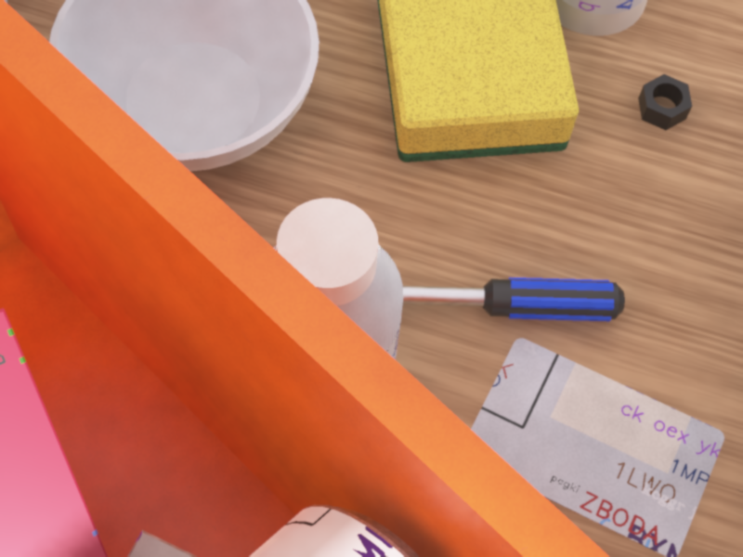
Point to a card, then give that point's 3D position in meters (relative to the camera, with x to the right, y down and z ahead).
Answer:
(599, 446), at (0.085, 0.062, 0.458)

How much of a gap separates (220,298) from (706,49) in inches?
12.28

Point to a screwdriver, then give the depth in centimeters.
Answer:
[529,298], 46.9 centimeters

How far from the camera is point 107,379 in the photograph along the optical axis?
1.514ft

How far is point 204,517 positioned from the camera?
0.439 meters

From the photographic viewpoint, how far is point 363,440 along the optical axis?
30.3 centimetres

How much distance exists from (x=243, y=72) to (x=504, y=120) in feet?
0.377

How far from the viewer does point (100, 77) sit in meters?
0.510

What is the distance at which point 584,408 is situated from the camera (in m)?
0.465

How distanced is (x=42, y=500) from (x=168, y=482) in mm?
117

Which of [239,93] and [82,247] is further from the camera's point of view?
[239,93]

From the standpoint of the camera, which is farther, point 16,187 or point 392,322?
point 16,187

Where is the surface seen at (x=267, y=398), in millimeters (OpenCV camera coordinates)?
(-29, 34, 350)

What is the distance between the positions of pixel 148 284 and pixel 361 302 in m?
0.064

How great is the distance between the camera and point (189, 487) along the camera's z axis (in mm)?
444

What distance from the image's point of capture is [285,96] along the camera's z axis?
1.658ft

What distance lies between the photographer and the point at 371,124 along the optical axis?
519 millimetres

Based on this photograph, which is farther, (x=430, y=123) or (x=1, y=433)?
(x=430, y=123)

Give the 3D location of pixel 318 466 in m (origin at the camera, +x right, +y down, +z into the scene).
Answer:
(-0.016, 0.055, 0.360)
